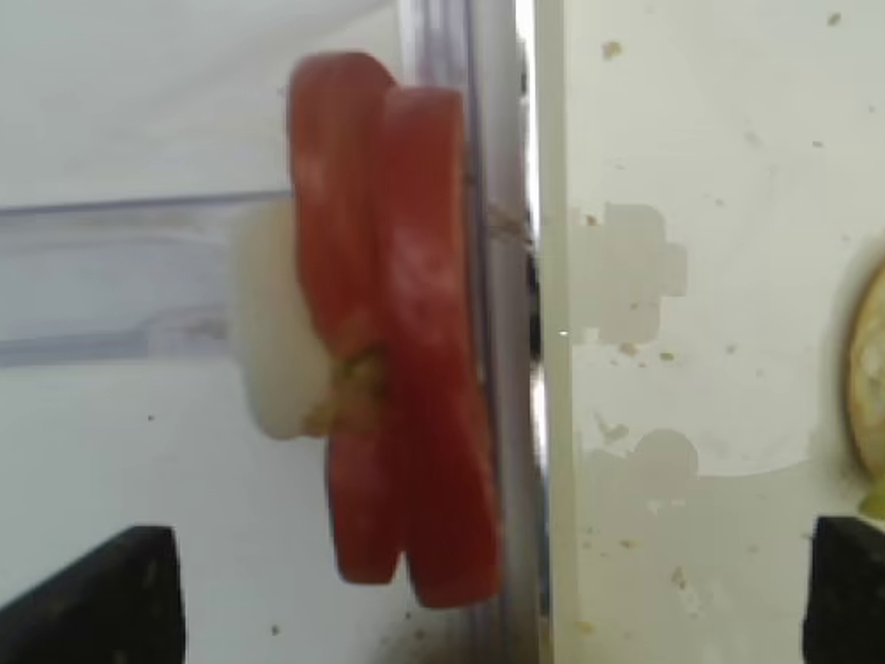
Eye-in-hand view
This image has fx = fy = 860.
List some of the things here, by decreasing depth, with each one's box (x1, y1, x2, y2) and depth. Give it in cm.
red tomato slice: [327, 427, 405, 585]; 14.2 cm
red tomato slice: [376, 88, 502, 607]; 14.1 cm
white onion slice: [231, 200, 332, 440]; 13.4 cm
red tomato slice: [288, 53, 396, 362]; 12.6 cm

